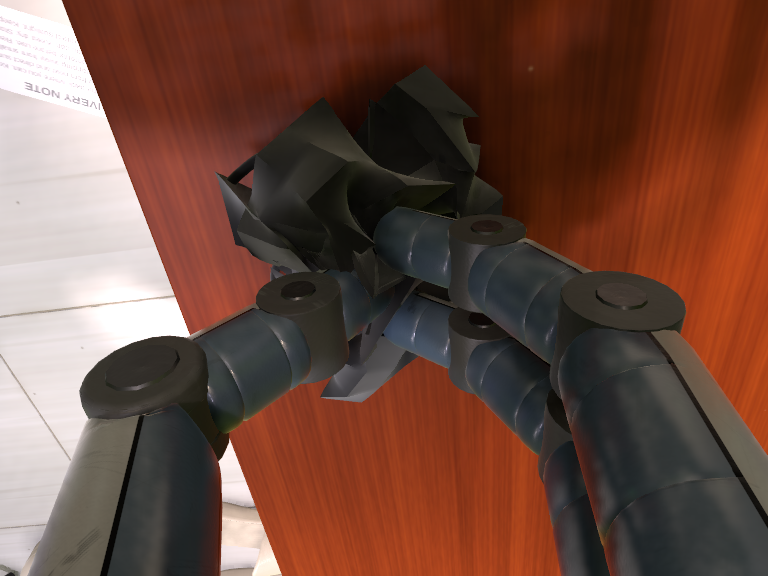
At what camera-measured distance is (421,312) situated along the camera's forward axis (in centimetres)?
12.1

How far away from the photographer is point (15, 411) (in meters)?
0.684

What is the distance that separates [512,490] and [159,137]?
20.9cm

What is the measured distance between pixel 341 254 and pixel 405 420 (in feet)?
0.387

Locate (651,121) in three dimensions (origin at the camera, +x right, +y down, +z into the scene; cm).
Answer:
(8.0, -5.0, 14.6)

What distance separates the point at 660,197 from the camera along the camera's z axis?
0.520ft

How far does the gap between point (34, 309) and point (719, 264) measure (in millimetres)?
693

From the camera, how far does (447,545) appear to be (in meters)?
0.254

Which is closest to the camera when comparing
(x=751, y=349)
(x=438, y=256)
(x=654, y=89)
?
(x=438, y=256)

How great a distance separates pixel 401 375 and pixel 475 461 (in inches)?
2.41

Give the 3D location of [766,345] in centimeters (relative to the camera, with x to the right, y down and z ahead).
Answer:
(14.8, 2.2, 18.8)

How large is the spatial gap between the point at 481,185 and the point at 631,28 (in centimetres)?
5.9

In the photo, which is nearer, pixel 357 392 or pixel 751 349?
pixel 357 392

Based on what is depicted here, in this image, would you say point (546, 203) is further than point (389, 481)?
No

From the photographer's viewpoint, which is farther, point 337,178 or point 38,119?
point 38,119

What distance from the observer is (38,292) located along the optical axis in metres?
0.585

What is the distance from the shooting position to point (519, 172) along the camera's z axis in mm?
154

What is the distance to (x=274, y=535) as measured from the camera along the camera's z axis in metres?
0.250

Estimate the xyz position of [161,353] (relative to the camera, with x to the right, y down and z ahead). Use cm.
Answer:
(-3.9, 1.2, 8.6)

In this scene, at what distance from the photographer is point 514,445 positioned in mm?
216

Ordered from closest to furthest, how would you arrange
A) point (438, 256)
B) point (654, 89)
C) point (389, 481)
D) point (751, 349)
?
point (438, 256) < point (654, 89) < point (751, 349) < point (389, 481)

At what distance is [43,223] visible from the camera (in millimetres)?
540

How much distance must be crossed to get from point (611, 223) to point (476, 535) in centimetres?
17.4
